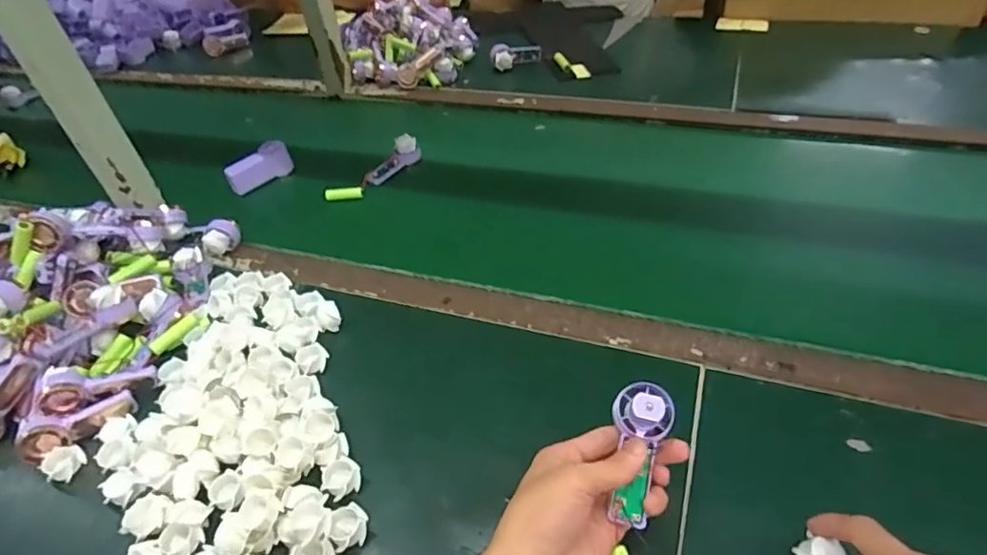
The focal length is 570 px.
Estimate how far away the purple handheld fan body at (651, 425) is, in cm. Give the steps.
Edges: (651, 382), (614, 521)
True size ≈ 9.7 cm
Size in the image = sqrt((651 - 614)^2 + (521 - 382)^2) = 144 px
Distance = focal length * true size / size in the image = 570 * 9.7 / 144 = 38.4 cm
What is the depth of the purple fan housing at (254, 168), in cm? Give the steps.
Edges: (227, 181), (289, 152)
True size ≈ 9.8 cm
Size in the image = sqrt((289 - 227)^2 + (181 - 152)^2) = 68 px
Distance = focal length * true size / size in the image = 570 * 9.8 / 68 = 82.1 cm
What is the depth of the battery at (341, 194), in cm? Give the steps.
Edges: (324, 195), (363, 192)
True size ≈ 5.5 cm
Size in the image = sqrt((363 - 324)^2 + (195 - 192)^2) = 39 px
Distance = focal length * true size / size in the image = 570 * 5.5 / 39 = 80.4 cm
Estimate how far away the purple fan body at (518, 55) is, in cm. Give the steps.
Edges: (489, 56), (542, 56)
True size ≈ 9.3 cm
Size in the image = 542 - 489 = 53 px
Distance = focal length * true size / size in the image = 570 * 9.3 / 53 = 100.0 cm
